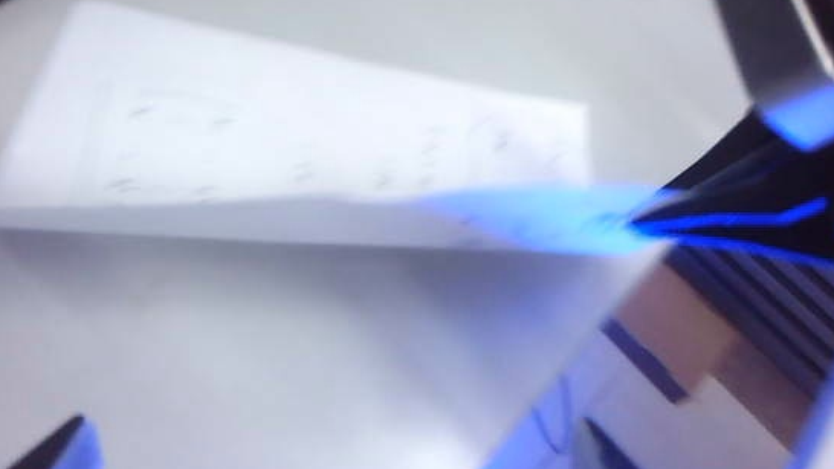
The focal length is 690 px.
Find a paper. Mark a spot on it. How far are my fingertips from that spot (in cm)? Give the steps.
Where the fingertips would meet: at (330, 428), depth ≈ 9.5 cm
Paper: at (162, 126), depth ≈ 34.7 cm
Forward = object depth − fingertip depth = 34.7 − 9.5 = 25.2 cm
Right of the fingertips ≈ -10.8 cm
Down from the fingertips ≈ -5.0 cm
Total distance = √(forward² + right² + down²) = √(25.2² + (-10.8)² + (-5.0)²) = 27.9 cm
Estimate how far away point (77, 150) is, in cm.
32.8
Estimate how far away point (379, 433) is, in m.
0.293
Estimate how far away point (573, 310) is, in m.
0.347
